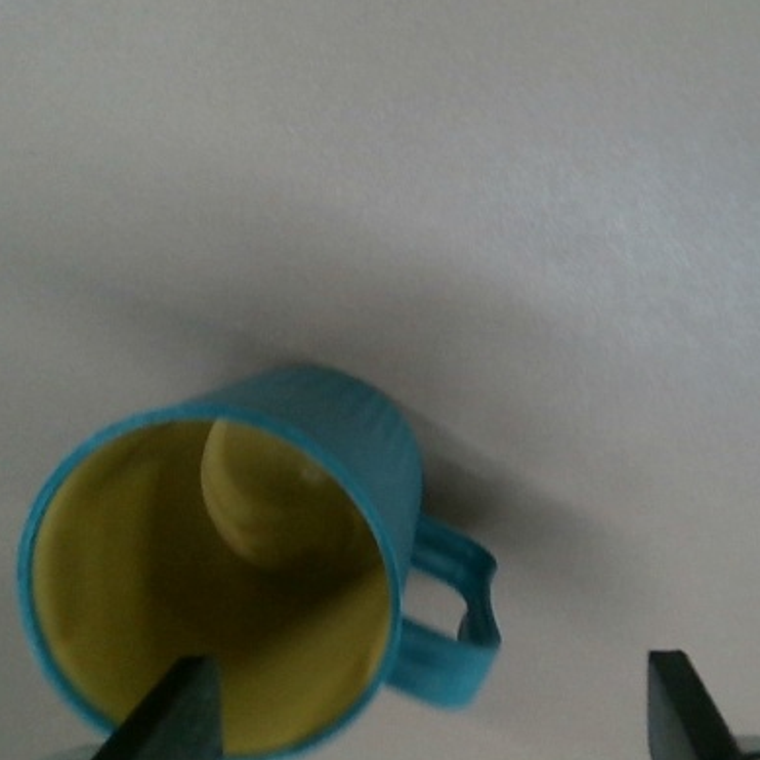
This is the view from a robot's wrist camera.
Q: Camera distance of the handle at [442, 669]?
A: 19.8 cm
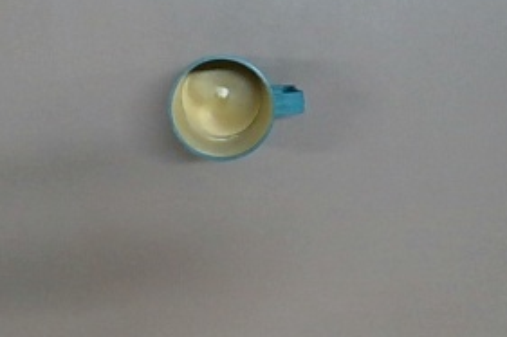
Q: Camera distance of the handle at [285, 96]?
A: 59.5 cm
